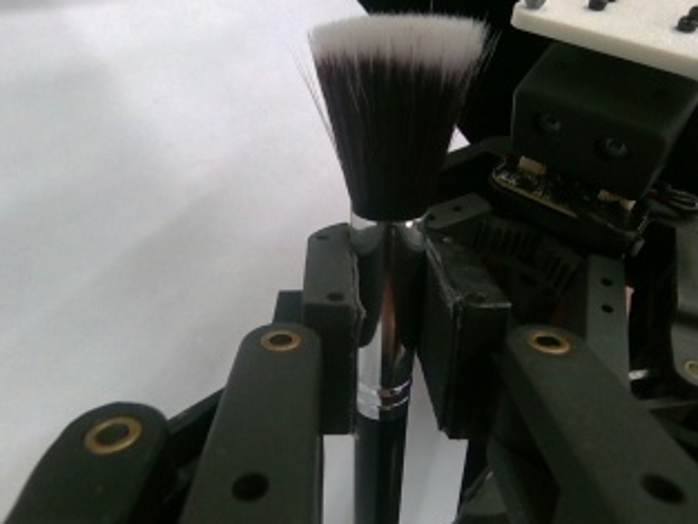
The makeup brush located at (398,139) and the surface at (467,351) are 3.8 centimeters apart.
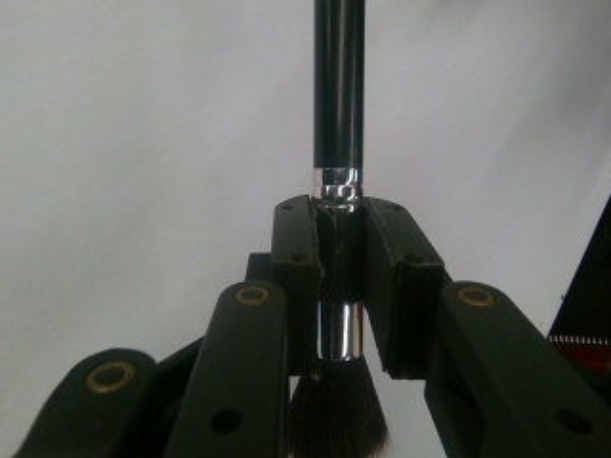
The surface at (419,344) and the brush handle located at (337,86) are 5.2 centimeters apart.
